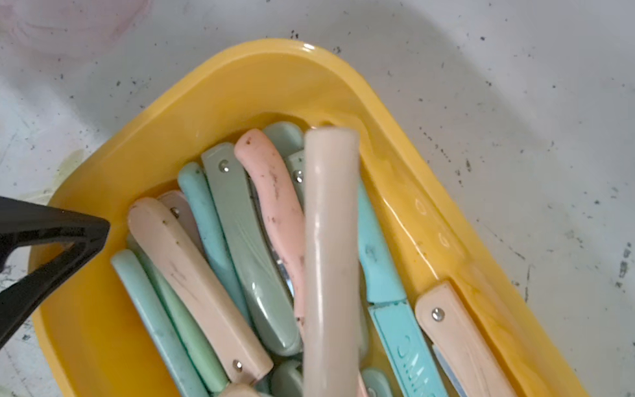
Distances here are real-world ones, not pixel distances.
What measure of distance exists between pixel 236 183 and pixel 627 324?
0.621 feet

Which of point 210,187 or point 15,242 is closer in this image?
point 15,242

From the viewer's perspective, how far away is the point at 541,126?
8.22 inches

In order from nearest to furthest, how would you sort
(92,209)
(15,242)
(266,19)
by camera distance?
1. (15,242)
2. (92,209)
3. (266,19)

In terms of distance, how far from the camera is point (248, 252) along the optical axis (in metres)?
0.205

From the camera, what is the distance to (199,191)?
0.693ft

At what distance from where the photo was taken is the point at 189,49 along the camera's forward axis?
9.82 inches

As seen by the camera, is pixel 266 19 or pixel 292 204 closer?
pixel 292 204

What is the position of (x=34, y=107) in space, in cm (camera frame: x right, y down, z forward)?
(-17.2, -5.1, 26.7)

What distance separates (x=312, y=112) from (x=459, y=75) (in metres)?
0.076

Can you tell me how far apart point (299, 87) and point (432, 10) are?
85 millimetres

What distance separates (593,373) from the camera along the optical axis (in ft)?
0.639

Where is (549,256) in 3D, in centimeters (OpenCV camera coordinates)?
(10.9, 2.5, 20.3)

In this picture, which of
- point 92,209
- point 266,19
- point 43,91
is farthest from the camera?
point 43,91

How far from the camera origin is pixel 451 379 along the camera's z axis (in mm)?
199

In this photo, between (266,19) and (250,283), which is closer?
(250,283)

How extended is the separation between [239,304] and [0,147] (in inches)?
7.33

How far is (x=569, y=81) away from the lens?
0.683 ft

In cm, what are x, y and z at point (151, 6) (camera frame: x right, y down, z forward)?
(-9.6, -10.4, 25.7)

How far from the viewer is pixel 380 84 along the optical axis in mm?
226

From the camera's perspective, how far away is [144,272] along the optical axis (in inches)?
8.37

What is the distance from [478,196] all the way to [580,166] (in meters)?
0.048

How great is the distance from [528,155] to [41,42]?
28.6 cm
